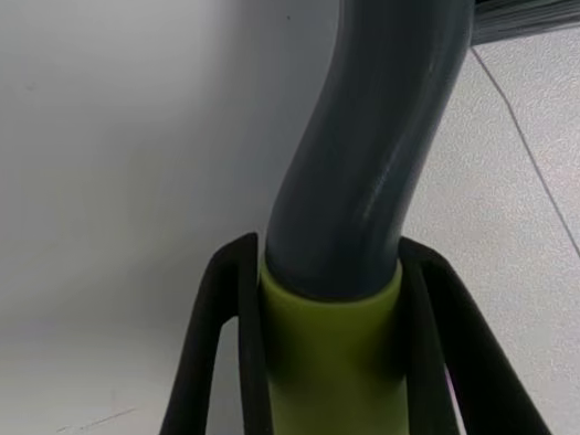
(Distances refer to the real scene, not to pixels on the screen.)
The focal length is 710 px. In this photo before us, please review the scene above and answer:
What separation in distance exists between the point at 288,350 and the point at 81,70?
5.9 centimetres

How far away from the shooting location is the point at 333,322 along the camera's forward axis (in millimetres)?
103

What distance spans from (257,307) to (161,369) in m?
0.047

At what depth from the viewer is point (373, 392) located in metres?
0.105

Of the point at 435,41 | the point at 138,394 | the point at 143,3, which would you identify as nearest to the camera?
the point at 435,41

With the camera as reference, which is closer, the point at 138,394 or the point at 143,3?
the point at 143,3

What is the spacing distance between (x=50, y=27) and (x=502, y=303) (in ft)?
0.317

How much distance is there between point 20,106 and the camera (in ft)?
0.407

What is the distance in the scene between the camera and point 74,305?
13.6cm

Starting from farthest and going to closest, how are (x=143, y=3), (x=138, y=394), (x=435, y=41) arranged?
1. (x=138, y=394)
2. (x=143, y=3)
3. (x=435, y=41)

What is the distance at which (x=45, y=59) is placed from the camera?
122 millimetres

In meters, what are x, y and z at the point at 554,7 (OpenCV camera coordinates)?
(0.041, -0.033, 0.116)

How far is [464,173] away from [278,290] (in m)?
0.046

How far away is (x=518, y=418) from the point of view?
8.3 cm

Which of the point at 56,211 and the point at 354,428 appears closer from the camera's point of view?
the point at 354,428

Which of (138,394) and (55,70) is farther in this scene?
(138,394)

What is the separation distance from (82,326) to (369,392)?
6.2 centimetres

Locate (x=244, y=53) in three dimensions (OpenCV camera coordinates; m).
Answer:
(-0.008, -0.027, 0.123)

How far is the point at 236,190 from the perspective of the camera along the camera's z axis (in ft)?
0.428

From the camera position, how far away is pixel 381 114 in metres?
0.097

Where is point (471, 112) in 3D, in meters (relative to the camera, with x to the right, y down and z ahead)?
(0.032, -0.018, 0.128)

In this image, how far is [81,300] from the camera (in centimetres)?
13.6
